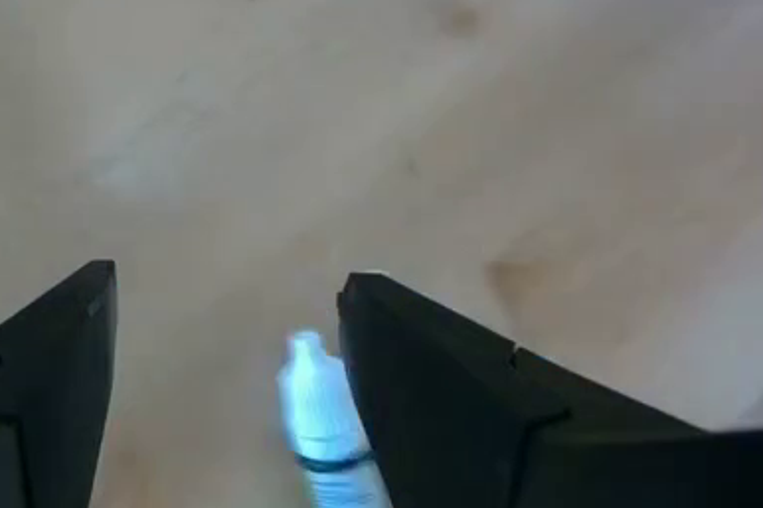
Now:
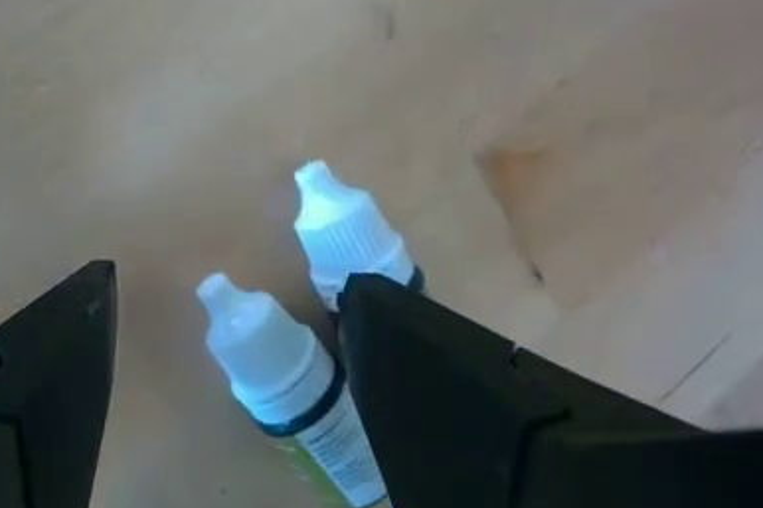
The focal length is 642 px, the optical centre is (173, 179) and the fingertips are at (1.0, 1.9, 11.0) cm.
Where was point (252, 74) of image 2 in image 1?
[299, 212]
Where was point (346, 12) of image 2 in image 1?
[376, 161]
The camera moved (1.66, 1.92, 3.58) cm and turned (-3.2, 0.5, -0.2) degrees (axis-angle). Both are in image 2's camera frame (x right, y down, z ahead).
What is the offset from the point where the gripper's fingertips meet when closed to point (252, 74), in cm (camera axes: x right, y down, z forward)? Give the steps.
Same point in image 1: (299, 212)
Lens distortion: small
With the camera's turn undone = (299, 212) rotated by (3.2, -0.5, 0.2) degrees = (293, 177)
Shift in y = 177 − 74 = 103 px
Pixels from centre = 177 − 179 = -2 px
Depth = (focal length × move down − pixels from centre × move ahead) ÷ shift = (642 × 1.92 − (-2) × 3.58) ÷ 103 = (1232.64 − (-7.16)) ÷ 103 = 1239.8 ÷ 103 = 12.0 cm
Right of the camera = (x − centre x) × depth ÷ focal length = (252 − 173) × 12.0 ÷ 642 = 1.5 cm
Down from the camera = (y − centre y) × depth ÷ focal length = (74 − 179) × 12.0 ÷ 642 = -2.0 cm
Offset = (right, down, depth) − fingertips = (1.5, -2.0, 12.0) − (1.0, 1.9, 11.0) = (0.5, -3.9, 1.0) cm
Between the fingers? no
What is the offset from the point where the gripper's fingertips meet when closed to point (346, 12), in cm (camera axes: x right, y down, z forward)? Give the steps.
Same point in image 1: (376, 161)
Lens distortion: small
With the camera's turn undone = (376, 161) rotated by (3.2, -0.5, 0.2) degrees = (371, 126)
Shift in y = 126 − 12 = 114 px
Pixels from centre = 126 − 179 = -53 px
Depth = (focal length × move down − pixels from centre × move ahead) ÷ shift = (642 × 1.92 − (-53) × 3.58) ÷ 114 = (1232.64 − (-189.74)) ÷ 114 = 1422.38 ÷ 114 = 12.5 cm
Right of the camera = (x − centre x) × depth ÷ focal length = (346 − 173) × 12.5 ÷ 642 = 3.4 cm
Down from the camera = (y − centre y) × depth ÷ focal length = (12 − 179) × 12.5 ÷ 642 = -3.3 cm
Offset = (right, down, depth) − fingertips = (3.4, -3.3, 12.5) − (1.0, 1.9, 11.0) = (2.4, -5.2, 1.5) cm
Between the fingers? no
